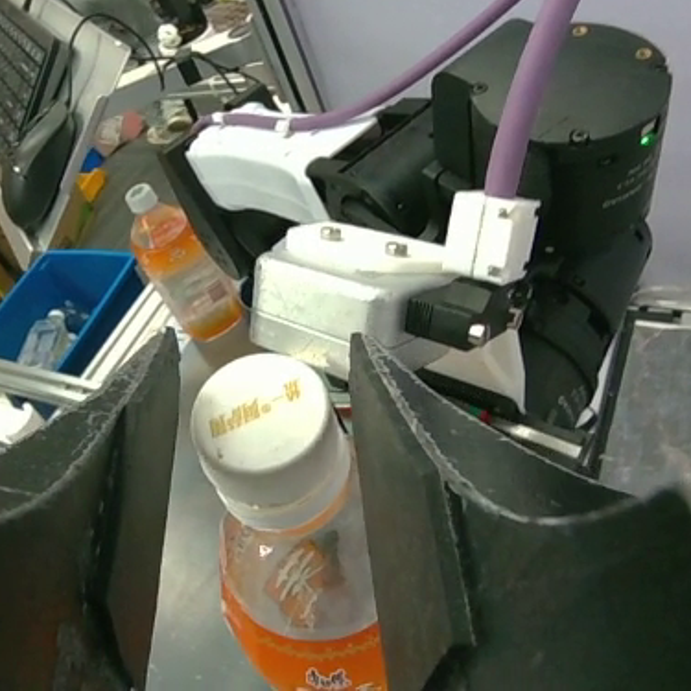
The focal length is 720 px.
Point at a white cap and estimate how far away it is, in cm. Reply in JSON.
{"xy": [268, 437], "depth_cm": 14.2}
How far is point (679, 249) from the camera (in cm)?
69.0
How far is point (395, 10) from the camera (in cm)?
64.7
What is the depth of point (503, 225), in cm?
15.2
